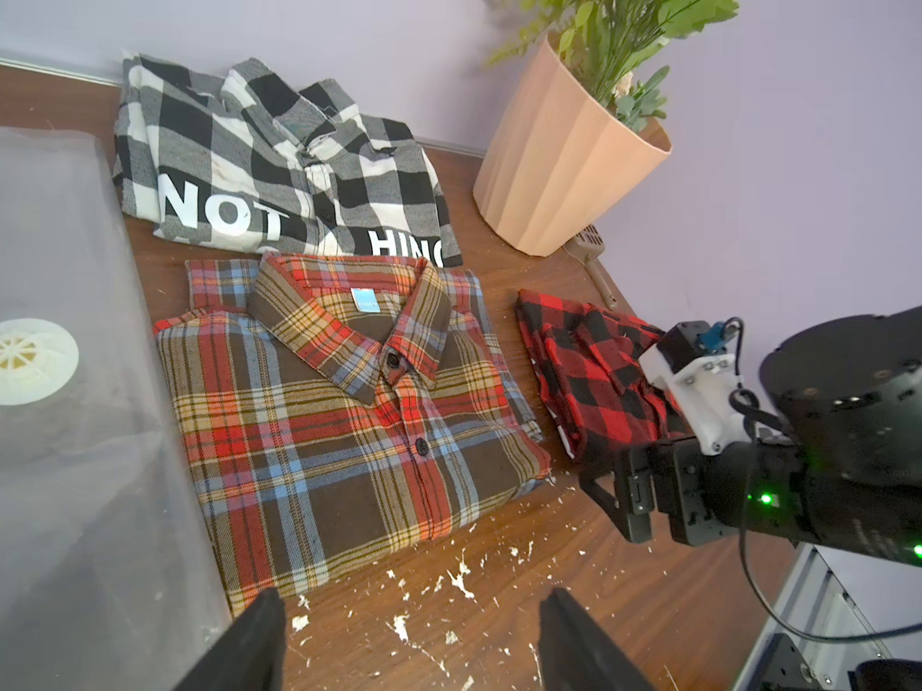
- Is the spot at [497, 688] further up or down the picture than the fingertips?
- down
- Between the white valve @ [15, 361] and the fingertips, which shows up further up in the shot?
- the white valve @ [15, 361]
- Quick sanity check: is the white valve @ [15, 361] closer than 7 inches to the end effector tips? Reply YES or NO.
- NO
